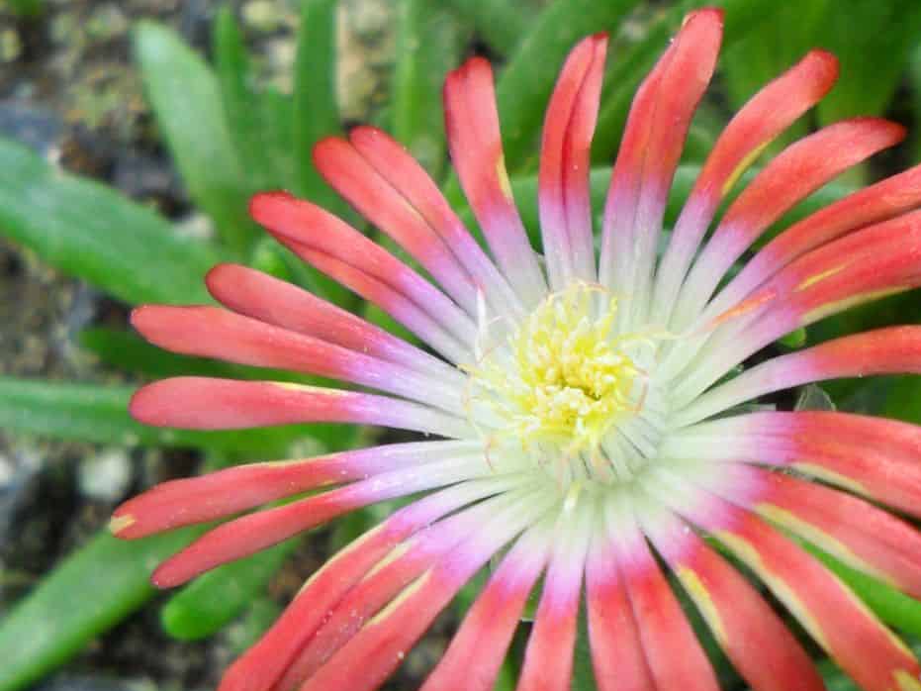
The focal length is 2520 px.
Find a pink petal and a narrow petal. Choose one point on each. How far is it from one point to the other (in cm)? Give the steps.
Pink petal: pixel (275, 405), depth ≈ 11.7 cm
Narrow petal: pixel (903, 361), depth ≈ 10.7 cm
Difference in the image plane ≈ 2.8 cm
Depth difference = 11.7 - 10.7 = 1.0 cm
Straight-line distance = √(difference in the image plane² + depth difference²) = √(2.8² + 1.0²) = 3.0 cm
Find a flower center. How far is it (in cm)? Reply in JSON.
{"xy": [563, 374], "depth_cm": 12.6}
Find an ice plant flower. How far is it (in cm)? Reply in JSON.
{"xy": [598, 430], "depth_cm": 12.3}
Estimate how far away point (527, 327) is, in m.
0.129
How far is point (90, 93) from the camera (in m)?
0.182
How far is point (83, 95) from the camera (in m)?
0.181
